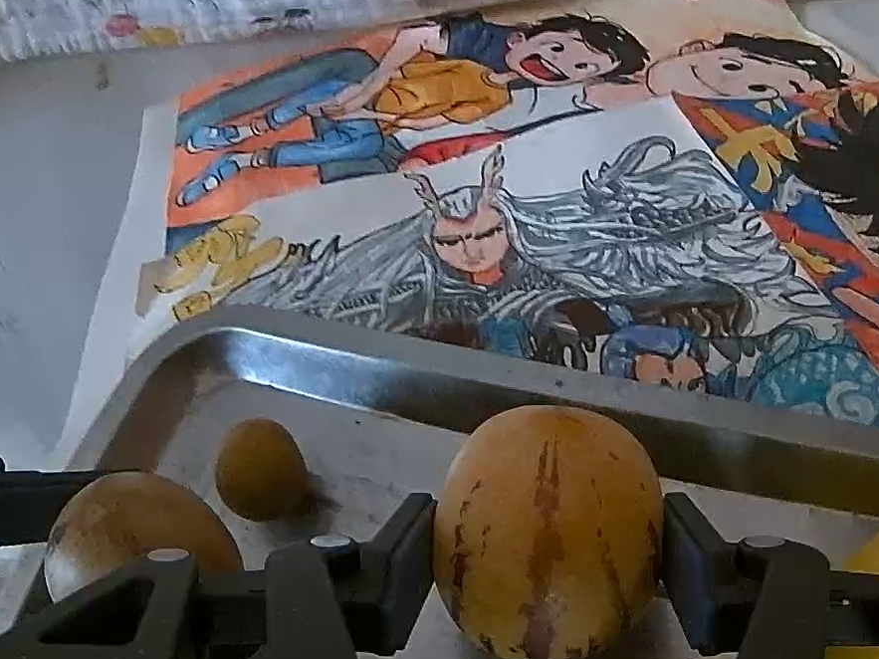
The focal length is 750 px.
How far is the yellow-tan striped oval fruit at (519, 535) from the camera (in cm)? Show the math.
Physical span ≈ 3.9 cm
Opposite edges: (434, 535), (660, 535)
Span in pixels = 660 - 434 = 226 px
Distance from the camera = focal length * physical span / span in pixels = 750 * 3.9 / 226 = 12.9 cm
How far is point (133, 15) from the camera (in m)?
0.362
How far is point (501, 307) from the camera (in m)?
0.262
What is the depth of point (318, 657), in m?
0.066
